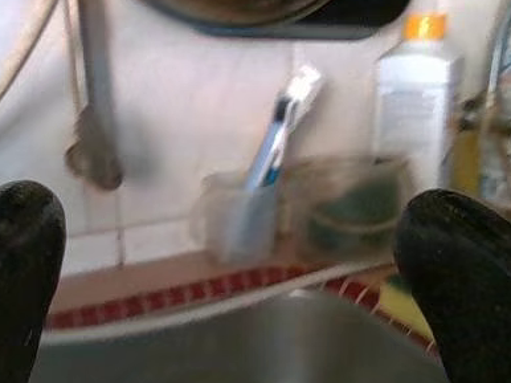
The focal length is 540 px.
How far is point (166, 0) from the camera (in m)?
0.436
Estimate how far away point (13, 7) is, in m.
0.424
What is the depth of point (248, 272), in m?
0.491
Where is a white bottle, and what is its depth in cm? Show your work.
Location: (420, 73)
Edge pixels: (409, 163), (426, 15)
Apparent size = sqrt((426 - 409)**2 + (163 - 15)**2) = 149 px
Actual size ~ 14.1 cm
Distance from the camera = focal length * actual size / apparent size = 540 * 14.1 / 149 = 51.1 cm
